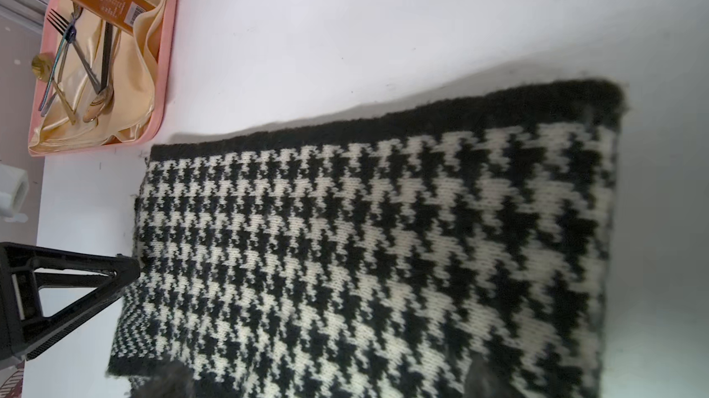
Aligning the TCP with the pink tray located at column 163, row 75 requires a shift to the left.
The approach depth from the fingertips to the pink tray located at column 163, row 75 is about 26.3 cm.
Per the wrist feed, pointing the jaws at the pink tray located at column 163, row 75 needs a move up.
